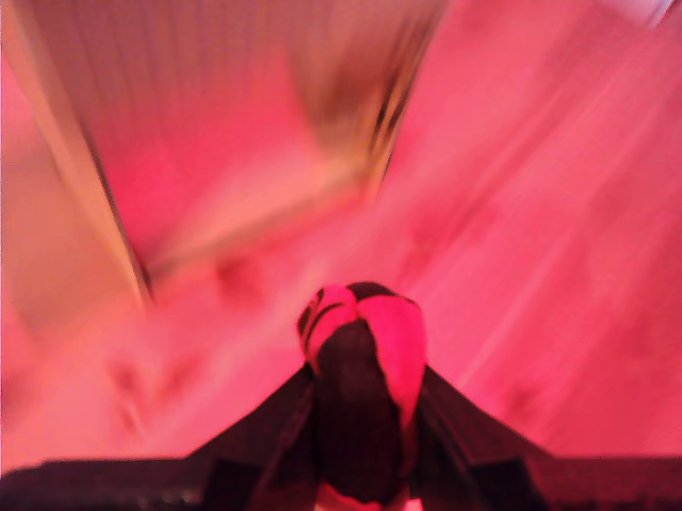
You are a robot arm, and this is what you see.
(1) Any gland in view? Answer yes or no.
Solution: no
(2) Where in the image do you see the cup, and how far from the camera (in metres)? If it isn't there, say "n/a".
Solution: n/a
(3) Find the red-and-black footbag. Give the pixel, then the depth in metres. If it isn't there, say "n/a".
Solution: column 362, row 373, 0.091 meters
